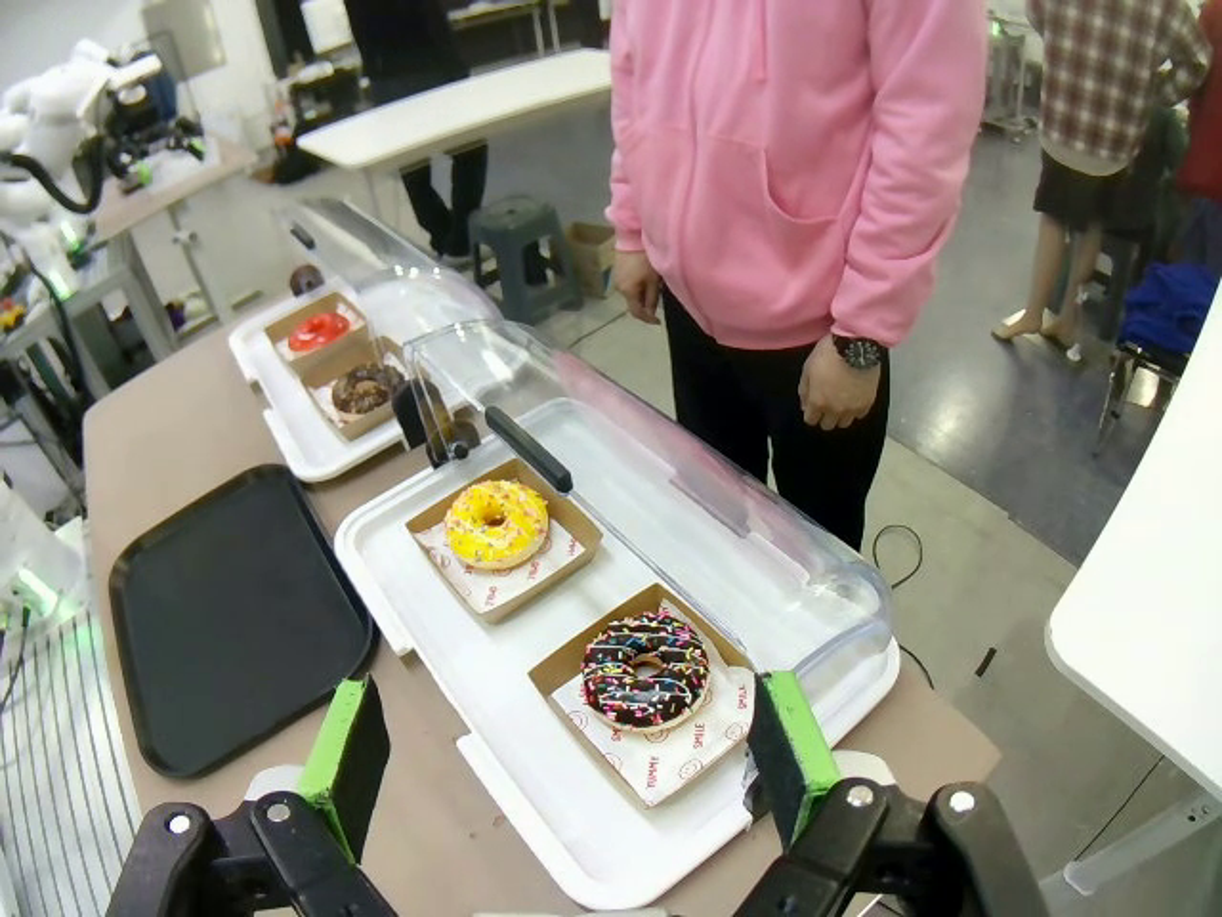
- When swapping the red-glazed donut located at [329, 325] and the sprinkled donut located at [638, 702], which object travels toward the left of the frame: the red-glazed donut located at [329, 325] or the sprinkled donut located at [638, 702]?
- the sprinkled donut
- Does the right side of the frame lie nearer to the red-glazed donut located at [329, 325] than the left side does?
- no
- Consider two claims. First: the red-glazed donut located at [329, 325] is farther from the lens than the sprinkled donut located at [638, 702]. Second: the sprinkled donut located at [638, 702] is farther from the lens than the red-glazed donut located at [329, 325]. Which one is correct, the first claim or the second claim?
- the first claim
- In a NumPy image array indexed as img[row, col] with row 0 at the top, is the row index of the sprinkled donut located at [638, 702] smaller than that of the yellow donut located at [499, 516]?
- no
